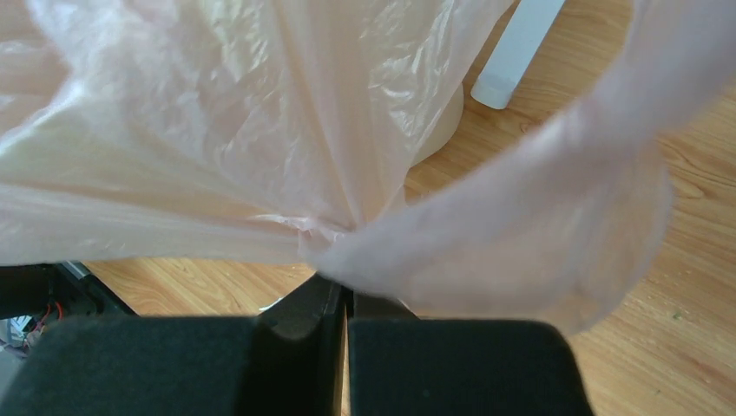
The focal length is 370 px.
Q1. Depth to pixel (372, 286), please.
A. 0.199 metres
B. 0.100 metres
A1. B. 0.100 metres

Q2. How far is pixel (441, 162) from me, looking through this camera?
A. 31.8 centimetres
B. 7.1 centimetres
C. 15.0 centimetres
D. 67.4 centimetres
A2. A. 31.8 centimetres

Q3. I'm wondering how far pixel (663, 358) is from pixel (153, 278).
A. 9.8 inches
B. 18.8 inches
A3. B. 18.8 inches

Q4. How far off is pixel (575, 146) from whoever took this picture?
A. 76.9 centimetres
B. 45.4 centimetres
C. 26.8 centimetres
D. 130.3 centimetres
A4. C. 26.8 centimetres

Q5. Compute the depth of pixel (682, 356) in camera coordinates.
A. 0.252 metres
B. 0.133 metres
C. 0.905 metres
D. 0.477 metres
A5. A. 0.252 metres

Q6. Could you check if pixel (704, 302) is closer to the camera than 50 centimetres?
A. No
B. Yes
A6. B. Yes

